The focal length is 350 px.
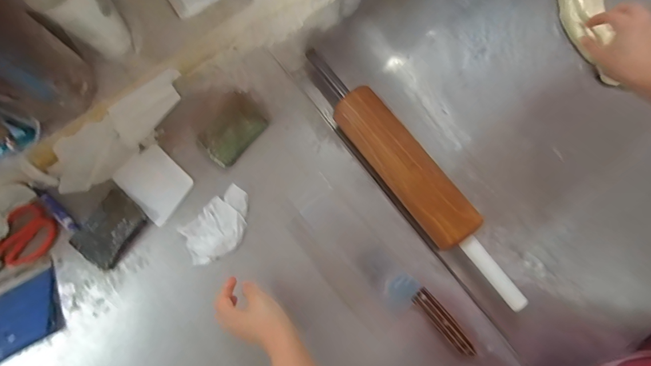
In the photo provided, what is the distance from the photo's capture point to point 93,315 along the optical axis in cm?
58.6

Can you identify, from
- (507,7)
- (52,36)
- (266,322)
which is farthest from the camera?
(507,7)

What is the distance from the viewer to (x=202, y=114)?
0.65 m

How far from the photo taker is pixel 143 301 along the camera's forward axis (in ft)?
1.91

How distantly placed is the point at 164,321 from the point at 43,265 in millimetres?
231

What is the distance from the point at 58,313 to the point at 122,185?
22.7cm

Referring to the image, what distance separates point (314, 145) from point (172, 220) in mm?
270

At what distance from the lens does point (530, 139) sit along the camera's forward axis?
2.000ft

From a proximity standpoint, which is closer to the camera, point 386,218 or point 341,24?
point 386,218

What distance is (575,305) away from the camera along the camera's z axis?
1.808 ft

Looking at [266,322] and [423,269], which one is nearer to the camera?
[266,322]

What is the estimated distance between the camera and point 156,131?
2.139ft

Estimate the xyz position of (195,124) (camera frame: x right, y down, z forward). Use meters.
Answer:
(-0.234, -0.105, 0.646)

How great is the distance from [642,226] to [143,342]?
0.82 m

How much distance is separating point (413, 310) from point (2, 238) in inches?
27.42

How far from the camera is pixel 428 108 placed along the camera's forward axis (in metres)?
0.64

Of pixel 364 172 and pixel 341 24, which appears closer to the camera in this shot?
pixel 364 172

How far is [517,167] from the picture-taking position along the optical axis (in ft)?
1.95

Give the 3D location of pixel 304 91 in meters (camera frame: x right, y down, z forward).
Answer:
(-0.039, -0.169, 0.655)

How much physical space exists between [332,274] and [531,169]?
14.97 inches

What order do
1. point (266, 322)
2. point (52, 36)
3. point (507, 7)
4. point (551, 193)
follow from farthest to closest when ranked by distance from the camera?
1. point (507, 7)
2. point (551, 193)
3. point (52, 36)
4. point (266, 322)

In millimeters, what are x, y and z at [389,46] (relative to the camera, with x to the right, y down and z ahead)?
(128, -273, 699)

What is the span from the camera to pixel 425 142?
24.87 inches
